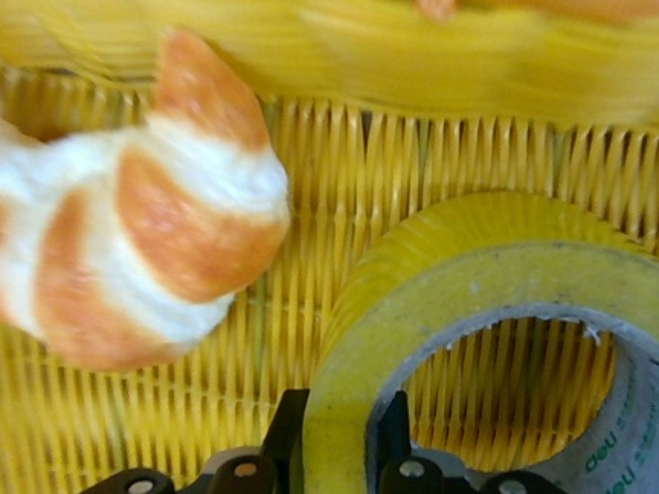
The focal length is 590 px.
When the tape at column 543, row 381 and the croissant at column 86, row 220 are compared by distance to the camera, the closer is the croissant.
The direct distance between the tape at column 543, row 381 and the spot at column 84, row 279 works out to 14.4 centimetres.
The spot at column 84, row 279 appears at a camera distance of 14.7 centimetres.
Of the two, the spot at column 121, row 450 and the spot at column 162, row 41, the one nearest the camera is the spot at column 162, row 41.
